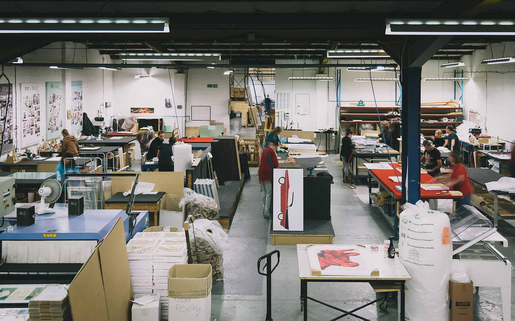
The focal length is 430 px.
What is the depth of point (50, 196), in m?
4.559
